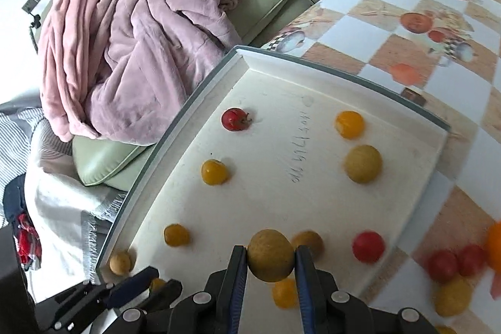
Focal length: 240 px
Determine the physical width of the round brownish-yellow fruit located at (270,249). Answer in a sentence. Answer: The round brownish-yellow fruit located at (270,249) has a width of 22 mm.
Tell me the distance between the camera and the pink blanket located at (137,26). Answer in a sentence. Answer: Relative to the camera, the pink blanket sits at a depth of 362 mm.
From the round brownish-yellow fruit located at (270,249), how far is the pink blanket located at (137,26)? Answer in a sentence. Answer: The pink blanket located at (137,26) lies at a distance from the round brownish-yellow fruit located at (270,249) of about 553 mm.
